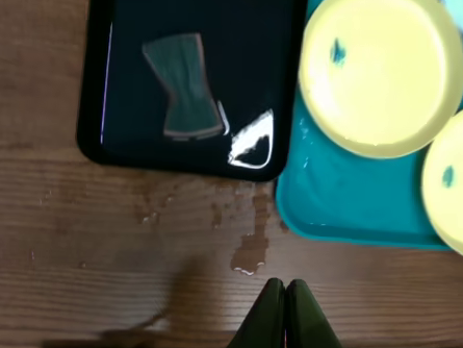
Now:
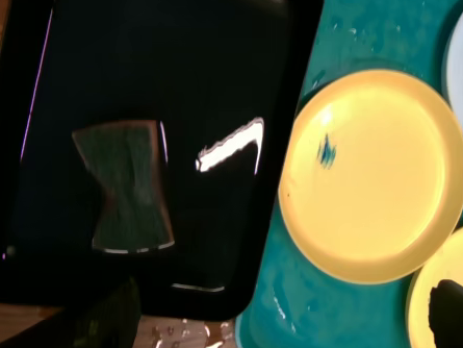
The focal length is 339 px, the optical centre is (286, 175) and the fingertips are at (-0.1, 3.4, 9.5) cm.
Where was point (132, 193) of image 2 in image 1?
[189, 89]
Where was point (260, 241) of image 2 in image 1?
[290, 121]
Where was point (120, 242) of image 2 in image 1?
[183, 126]
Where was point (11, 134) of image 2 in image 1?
[101, 53]
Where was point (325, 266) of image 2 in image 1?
[346, 145]
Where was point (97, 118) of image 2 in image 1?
[158, 33]
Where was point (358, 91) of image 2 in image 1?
out of view
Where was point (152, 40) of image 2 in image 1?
out of view
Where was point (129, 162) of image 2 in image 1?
[184, 65]
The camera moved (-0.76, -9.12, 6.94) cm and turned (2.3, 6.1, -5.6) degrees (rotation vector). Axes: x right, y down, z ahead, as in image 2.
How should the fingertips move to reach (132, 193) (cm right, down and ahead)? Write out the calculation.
In image 1: (189, 89)
Lens distortion: small
Corrected for the turn = (189, 89) rotated by (-2.3, -6.1, 5.6) degrees = (158, 90)
Shift in y = 90 - 193 = -103 px
Pixels from centre = 90 - 175 = -85 px
Depth = (focal length * move down - pixels from centre * move ahead) / shift = (339 * (-9.12) - (-85) * 6.94) / (-103) = (-3091.68 - (-589.9)) / (-103) = -2501.78 / (-103) = 24.3 cm
Right of the camera = (x - centre x) * depth / focal length = (132 - 286) * 24.3 / 339 = -11.0 cm
Down from the camera = (y - centre y) * depth / focal length = (193 - 175) * 24.3 / 339 = 1.3 cm
From the fingertips = (right, down, depth) - fingertips = (-11.0, 1.3, 24.3) - (-0.1, 3.4, 9.5) = (-10.9, -2.1, 14.8) cm
Between the fingers? no
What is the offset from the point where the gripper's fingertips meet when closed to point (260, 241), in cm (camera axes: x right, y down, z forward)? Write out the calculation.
In image 1: (290, 121)
Lens distortion: small
Corrected for the turn = (290, 121) rotated by (-2.3, -6.1, 5.6) degrees = (259, 134)
Shift in y = 134 - 241 = -107 px
Pixels from centre = 134 - 175 = -41 px
Depth = (focal length * move down - pixels from centre * move ahead) / shift = (339 * (-9.12) - (-41) * 6.94) / (-107) = (-3091.68 - (-284.54)) / (-107) = -2807.14 / (-107) = 26.2 cm
Right of the camera = (x - centre x) * depth / focal length = (260 - 286) * 26.2 / 339 = -2.0 cm
Down from the camera = (y - centre y) * depth / focal length = (241 - 175) * 26.2 / 339 = 5.1 cm
From the fingertips = (right, down, depth) - fingertips = (-2.0, 5.1, 26.2) - (-0.1, 3.4, 9.5) = (-1.9, 1.7, 16.7) cm
Between the fingers? no
